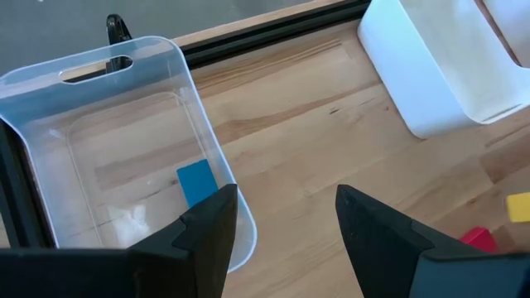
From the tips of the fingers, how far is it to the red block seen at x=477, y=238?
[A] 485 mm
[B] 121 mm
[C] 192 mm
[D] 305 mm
D
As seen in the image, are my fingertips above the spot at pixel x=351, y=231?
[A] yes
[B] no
A
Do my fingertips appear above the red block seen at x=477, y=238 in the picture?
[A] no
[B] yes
B
